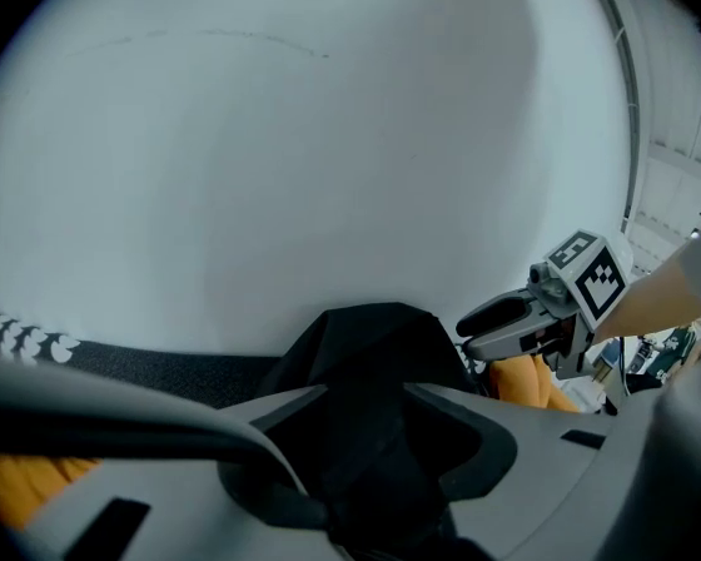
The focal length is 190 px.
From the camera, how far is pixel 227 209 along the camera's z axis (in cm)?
12.8

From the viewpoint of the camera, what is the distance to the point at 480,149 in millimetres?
169

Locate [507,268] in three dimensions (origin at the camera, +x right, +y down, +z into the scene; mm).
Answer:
(290, -27, 286)

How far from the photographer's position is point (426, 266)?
220 millimetres

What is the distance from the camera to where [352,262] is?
186mm

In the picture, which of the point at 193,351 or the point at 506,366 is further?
the point at 506,366

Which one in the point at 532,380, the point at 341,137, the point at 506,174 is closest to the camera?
the point at 341,137

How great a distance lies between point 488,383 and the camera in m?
0.29

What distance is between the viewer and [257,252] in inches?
5.94

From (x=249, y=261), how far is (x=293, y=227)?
0.05 meters

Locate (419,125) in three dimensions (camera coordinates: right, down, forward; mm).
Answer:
(61, -145, 143)

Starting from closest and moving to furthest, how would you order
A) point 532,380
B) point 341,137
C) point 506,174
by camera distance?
point 341,137
point 506,174
point 532,380

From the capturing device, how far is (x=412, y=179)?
0.17 meters

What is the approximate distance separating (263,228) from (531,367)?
1.865ft

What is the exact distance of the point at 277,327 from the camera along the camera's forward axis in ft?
0.62

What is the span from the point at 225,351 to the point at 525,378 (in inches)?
21.11

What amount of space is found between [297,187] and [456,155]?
6.55 inches

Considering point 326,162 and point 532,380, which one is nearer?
point 326,162

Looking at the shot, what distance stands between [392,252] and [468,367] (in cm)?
28.4

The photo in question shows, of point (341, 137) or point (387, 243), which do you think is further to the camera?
point (387, 243)

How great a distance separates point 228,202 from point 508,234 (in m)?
0.37

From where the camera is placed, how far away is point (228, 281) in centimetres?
15.2

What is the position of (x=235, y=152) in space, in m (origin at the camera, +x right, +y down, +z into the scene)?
(-0.083, -0.092, 0.112)
